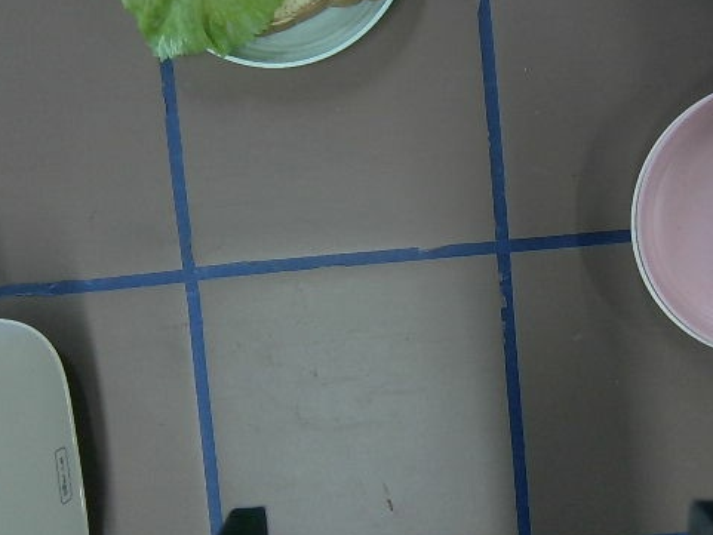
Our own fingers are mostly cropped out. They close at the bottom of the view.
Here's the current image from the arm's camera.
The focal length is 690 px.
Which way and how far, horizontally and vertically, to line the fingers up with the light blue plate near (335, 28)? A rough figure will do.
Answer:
Go 3 in left and 8 in up.
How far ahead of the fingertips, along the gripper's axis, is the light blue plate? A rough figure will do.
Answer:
15 in.
